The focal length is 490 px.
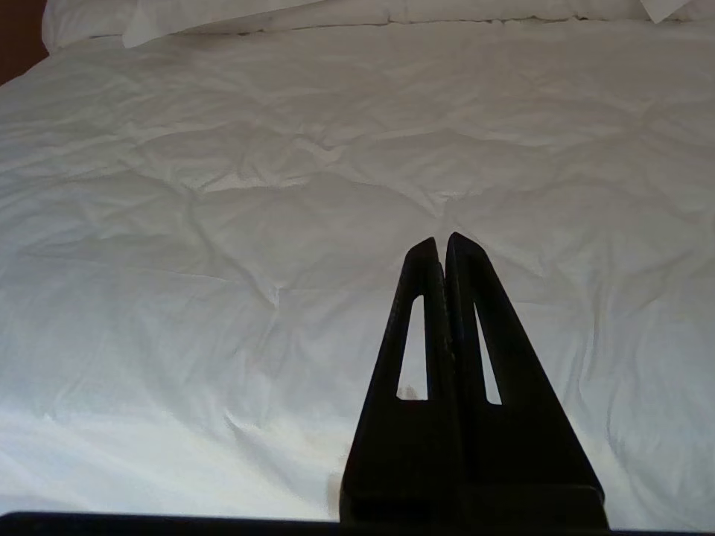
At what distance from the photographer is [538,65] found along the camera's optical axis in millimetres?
875

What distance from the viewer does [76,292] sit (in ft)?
1.656

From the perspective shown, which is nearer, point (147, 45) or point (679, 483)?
point (679, 483)

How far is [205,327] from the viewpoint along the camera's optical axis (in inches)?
18.16

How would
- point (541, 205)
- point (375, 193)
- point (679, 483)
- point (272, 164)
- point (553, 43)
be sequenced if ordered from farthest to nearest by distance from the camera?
point (553, 43) > point (272, 164) > point (375, 193) > point (541, 205) > point (679, 483)

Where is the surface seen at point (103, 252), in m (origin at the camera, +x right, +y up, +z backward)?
(-0.273, 0.016, -0.546)

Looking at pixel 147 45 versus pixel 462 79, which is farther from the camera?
pixel 147 45

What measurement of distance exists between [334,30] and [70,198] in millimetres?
678

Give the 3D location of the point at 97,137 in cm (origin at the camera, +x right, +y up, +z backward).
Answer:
(-38.5, 19.5, -75.3)

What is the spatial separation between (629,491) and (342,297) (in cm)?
29.8

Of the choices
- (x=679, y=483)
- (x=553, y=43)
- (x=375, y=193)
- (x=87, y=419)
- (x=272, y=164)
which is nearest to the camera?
(x=679, y=483)

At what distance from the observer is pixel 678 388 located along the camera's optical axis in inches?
14.77

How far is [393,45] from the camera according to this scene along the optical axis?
0.983 meters

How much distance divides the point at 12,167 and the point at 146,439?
48.3 cm

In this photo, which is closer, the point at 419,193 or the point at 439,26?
the point at 419,193

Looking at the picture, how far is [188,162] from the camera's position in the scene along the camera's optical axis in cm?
68.1

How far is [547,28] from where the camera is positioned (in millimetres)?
1015

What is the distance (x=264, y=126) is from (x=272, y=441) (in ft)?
1.645

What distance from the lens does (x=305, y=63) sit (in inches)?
36.73

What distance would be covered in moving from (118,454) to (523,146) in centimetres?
59.9

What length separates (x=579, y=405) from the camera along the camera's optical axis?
1.247 ft

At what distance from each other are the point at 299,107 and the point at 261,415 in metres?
0.545

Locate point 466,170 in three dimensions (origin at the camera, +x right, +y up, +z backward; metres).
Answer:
(0.143, 0.127, -0.621)
